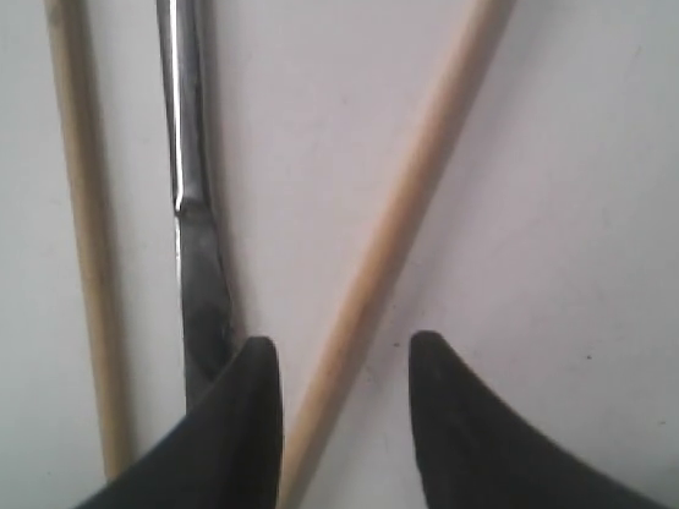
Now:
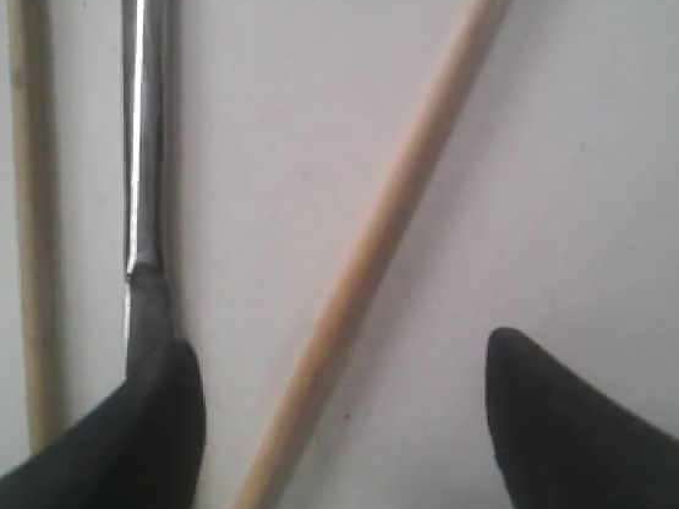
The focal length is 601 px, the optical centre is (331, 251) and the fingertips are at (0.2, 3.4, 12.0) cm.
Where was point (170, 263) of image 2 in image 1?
[216, 196]
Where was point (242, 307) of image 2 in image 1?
[289, 242]
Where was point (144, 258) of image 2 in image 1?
[192, 194]
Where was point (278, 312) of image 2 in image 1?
[324, 245]
